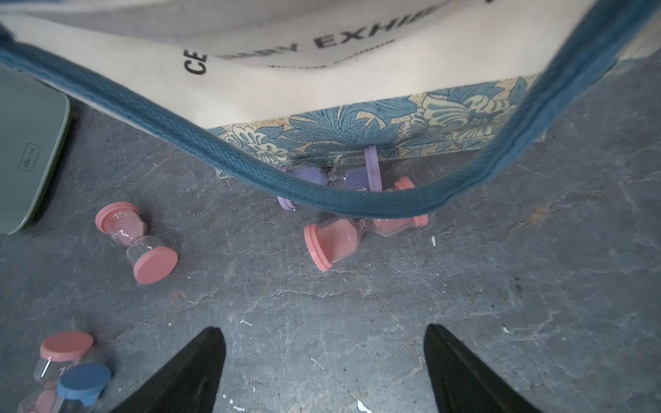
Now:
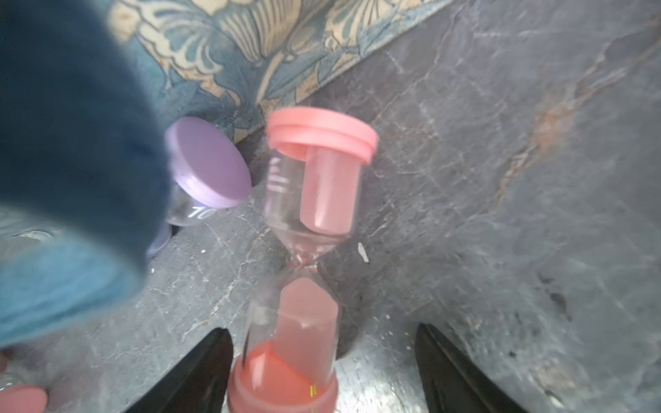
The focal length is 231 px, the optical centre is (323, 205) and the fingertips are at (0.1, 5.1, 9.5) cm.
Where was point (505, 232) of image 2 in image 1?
[505, 253]
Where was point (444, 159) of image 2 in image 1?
[486, 212]
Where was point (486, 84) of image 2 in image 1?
[515, 187]
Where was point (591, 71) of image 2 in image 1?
[558, 200]
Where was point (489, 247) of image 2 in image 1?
[496, 257]
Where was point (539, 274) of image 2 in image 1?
[514, 275]
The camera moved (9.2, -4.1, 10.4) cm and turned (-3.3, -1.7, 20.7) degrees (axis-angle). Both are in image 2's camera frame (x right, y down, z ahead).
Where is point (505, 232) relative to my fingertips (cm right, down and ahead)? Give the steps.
In image 1: (505, 253)
Lens distortion: small, but non-square pixels can throw off triangulation
Depth ≈ 8.9 cm
Right of the camera = (x - centre x) * depth / focal length = (505 - 323) * 8.9 / 231 = 7.0 cm
Down from the camera = (y - centre y) * depth / focal length = (232 - 205) * 8.9 / 231 = 1.0 cm
From the fingertips = (right, down, depth) - fingertips = (7.0, 1.0, 8.9) - (0.1, 5.1, 9.5) = (6.9, -4.1, -0.6) cm
Between the fingers? no
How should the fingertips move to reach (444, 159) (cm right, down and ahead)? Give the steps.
In image 1: (486, 212)
Lens distortion: small
With the camera's turn undone = (486, 212) rotated by (3.3, 1.7, -20.7) degrees = (487, 138)
Parallax in x = 487 - 444 = 43 px
Pixels from centre = 487 - 323 = 164 px
Depth = (focal length * move right - pixels from centre * move ahead) / parallax = (231 * 9.2 - 164 * 10.4) / 43 = (2125.2 - 1705.6) / 43 = 419.6 / 43 = 9.8 cm
Right of the camera = (x - centre x) * depth / focal length = (444 - 323) * 9.8 / 231 = 5.1 cm
Down from the camera = (y - centre y) * depth / focal length = (159 - 205) * 9.8 / 231 = -2.0 cm
From the fingertips = (right, down, depth) - fingertips = (5.1, -2.0, 9.8) - (0.1, 5.1, 9.5) = (5.0, -7.1, 0.3) cm
Between the fingers? no
